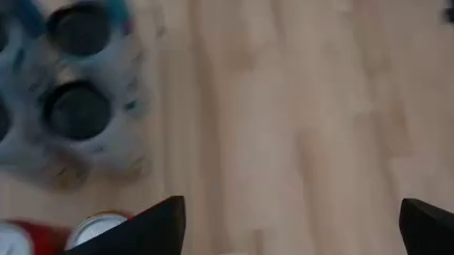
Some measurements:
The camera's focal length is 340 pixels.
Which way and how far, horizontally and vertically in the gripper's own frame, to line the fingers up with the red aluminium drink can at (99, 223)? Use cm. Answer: The alignment correction needed for the red aluminium drink can at (99, 223) in the gripper's own frame is 15.2 centimeters to the left and 9.0 centimeters down.
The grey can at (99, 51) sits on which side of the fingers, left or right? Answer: Horizontally, the grey can at (99, 51) is offset from the gripper to the left.
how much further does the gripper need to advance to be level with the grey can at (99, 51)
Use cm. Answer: Looking down the gripper's axis, the fingertips are behind the grey can at (99, 51) by 20.3 centimeters.
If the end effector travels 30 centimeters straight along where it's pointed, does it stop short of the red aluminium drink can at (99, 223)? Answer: No
